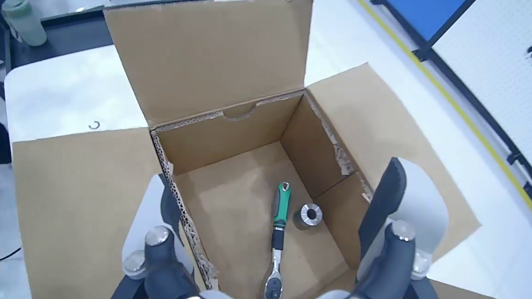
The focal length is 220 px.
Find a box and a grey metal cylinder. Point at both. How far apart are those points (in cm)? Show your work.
Box: pixel (216, 75), depth ≈ 26.8 cm
Grey metal cylinder: pixel (309, 215), depth ≈ 39.1 cm
Offset in the image plane ≈ 23.9 cm
Depth offset = 39.1 - 26.8 = 12.3 cm
Distance = sqrt(offset in the image plane^2 + depth offset^2) = sqrt(23.9^2 + 12.3^2) = 26.9 cm
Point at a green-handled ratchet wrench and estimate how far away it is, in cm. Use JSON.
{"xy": [272, 289], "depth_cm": 34.6}
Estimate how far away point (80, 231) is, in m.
0.18
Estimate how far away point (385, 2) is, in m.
2.12
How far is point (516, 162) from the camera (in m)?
1.72
